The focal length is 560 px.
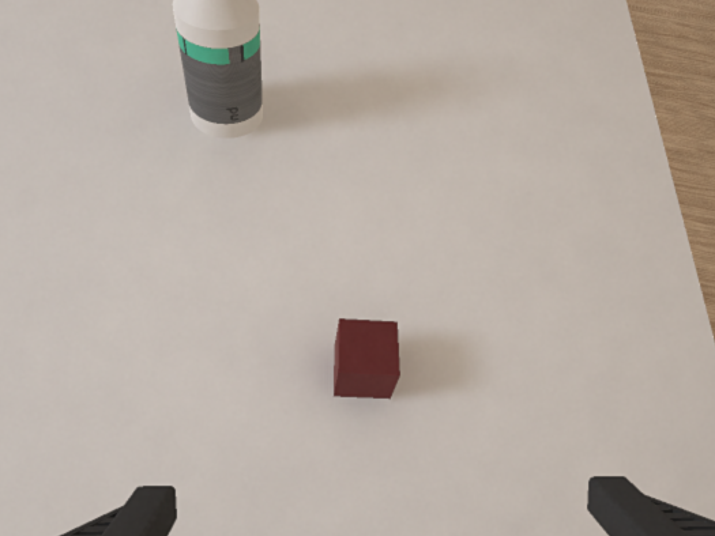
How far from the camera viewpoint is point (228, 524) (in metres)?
0.302

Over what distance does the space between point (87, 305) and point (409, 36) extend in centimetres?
41.7

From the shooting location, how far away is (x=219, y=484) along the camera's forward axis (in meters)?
0.313

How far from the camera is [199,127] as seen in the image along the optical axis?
0.473 meters

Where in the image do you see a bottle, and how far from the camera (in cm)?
(219, 49), 40.8 cm

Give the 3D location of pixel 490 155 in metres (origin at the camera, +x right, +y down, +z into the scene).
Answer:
(0.118, -0.099, 0.499)

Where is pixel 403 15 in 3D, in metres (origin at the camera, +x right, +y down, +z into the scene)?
(0.050, -0.271, 0.612)

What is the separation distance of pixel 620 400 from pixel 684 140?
1607 mm

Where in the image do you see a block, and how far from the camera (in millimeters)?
[365,358], 329 millimeters

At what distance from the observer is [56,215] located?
1.340 ft

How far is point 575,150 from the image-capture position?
1.693 feet

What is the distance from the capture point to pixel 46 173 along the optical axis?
43.0 centimetres

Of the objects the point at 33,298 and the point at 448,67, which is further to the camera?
the point at 448,67

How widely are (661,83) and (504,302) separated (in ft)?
5.896

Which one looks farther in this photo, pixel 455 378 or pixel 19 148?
pixel 19 148

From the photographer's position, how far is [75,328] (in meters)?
0.359

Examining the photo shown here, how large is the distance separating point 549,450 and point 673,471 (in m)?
0.079

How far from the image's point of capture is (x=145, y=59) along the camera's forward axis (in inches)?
20.54

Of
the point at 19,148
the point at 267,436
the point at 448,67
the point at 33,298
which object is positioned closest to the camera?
the point at 267,436
